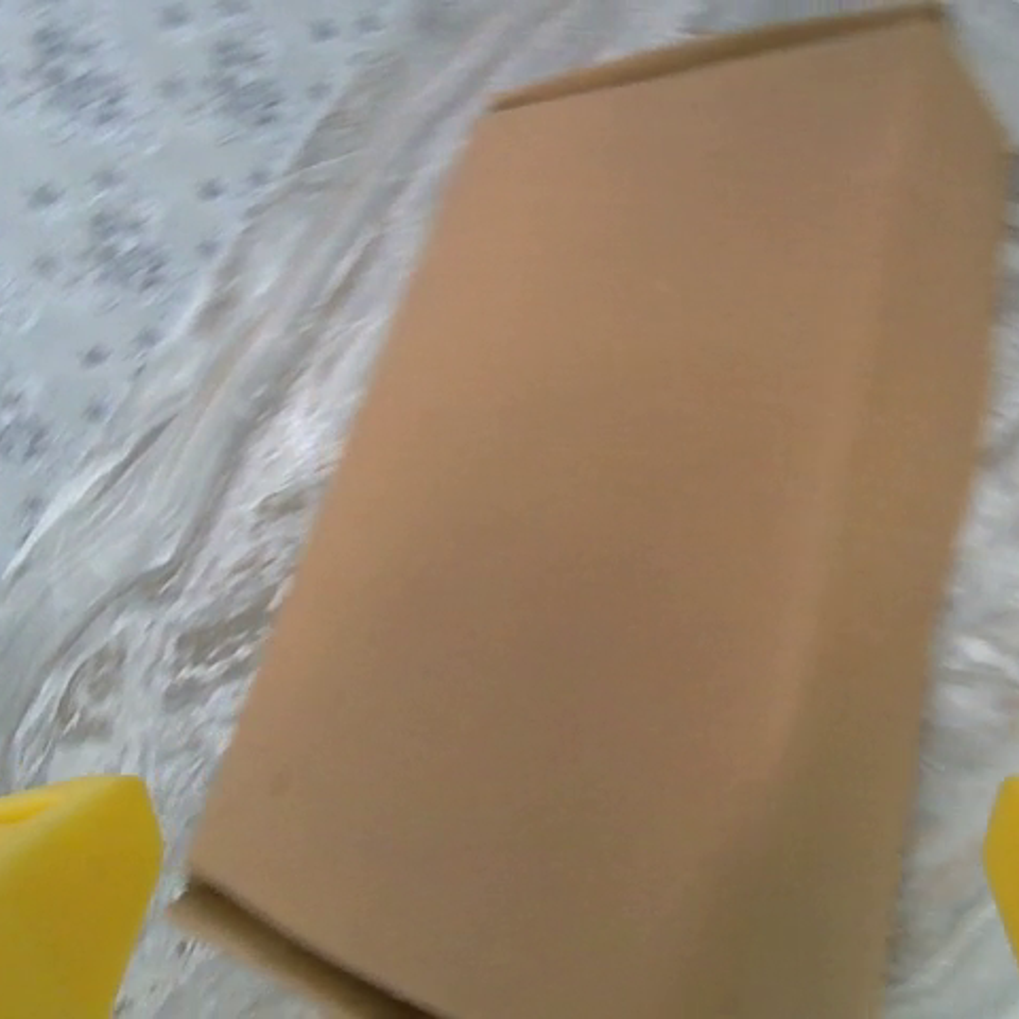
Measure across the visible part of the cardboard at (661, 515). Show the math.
Real size ≈ 17.2 cm
Opposite edges: (347, 460), (947, 566)
Size in the image = √((947 − 347)² + (566 − 460)²) = 609 px
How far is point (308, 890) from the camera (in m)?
0.21
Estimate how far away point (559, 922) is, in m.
0.17
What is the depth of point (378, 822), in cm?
20.3
